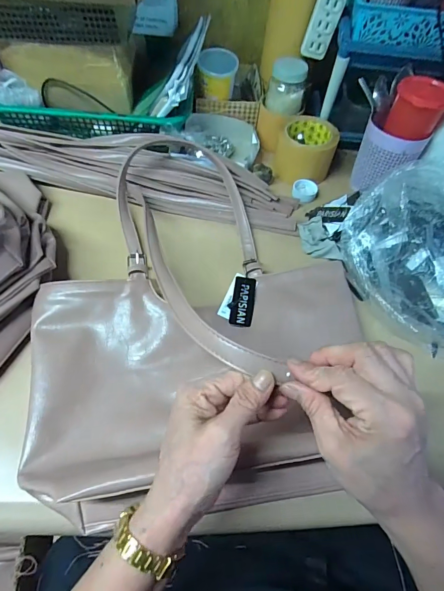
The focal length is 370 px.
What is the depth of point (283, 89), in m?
0.60
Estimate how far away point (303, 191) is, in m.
0.61
